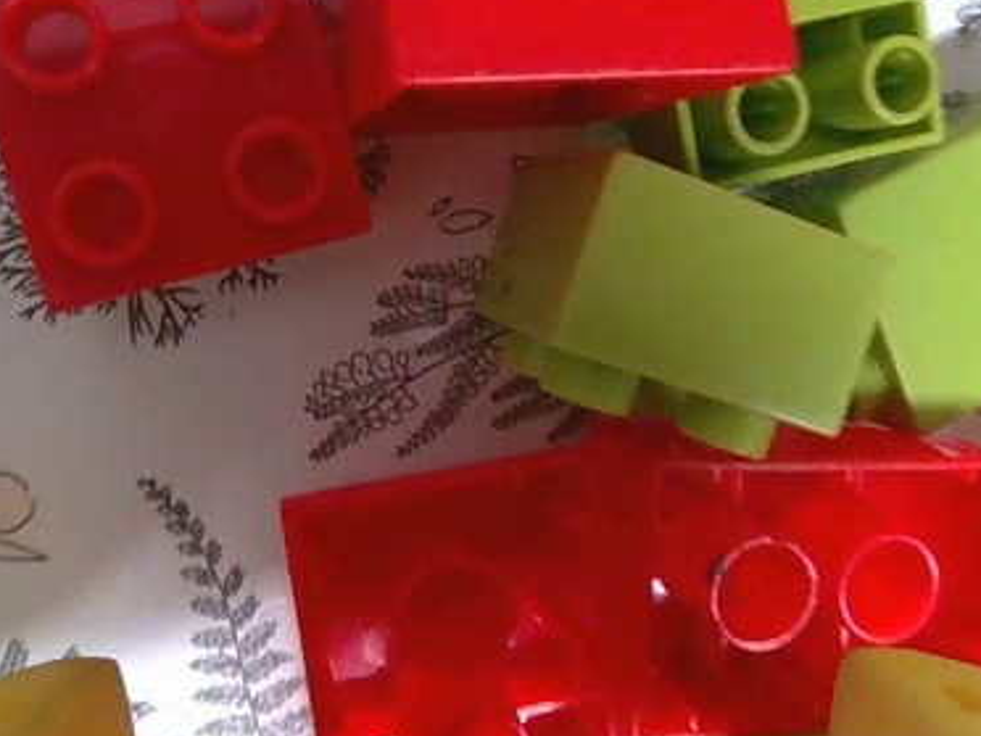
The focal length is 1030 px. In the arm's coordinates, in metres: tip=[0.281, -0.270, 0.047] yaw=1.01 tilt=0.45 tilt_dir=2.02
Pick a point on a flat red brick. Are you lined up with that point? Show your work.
Flat red brick: pixel (454, 705)
Going straight down, the gripper lands at: (453, 653)
Gap right in the image ≈ 0.000 m
Gap up in the image ≈ -0.006 m
Image right, in the arm's axes = (cos(yaw), sin(yaw)) = (cos(1.01), sin(1.01)) = (0.532, 0.847)
Image up, in the arm's axes = (-sin(yaw), cos(yaw)) = (-0.847, 0.532)
Move = gap right × image right + gap up × image up = 0.000 × (0.532, 0.847) + (-0.006) × (-0.847, 0.532) = (0.005, -0.003) m
New position = tip + move = (0.281, -0.270) + (0.005, -0.003) = (0.286, -0.273) m
Length of the move = √(0.005² + (-0.003)²) = 0.006 m
Lined up (within 0.02 m)? 0.006 < 0.02, so yes
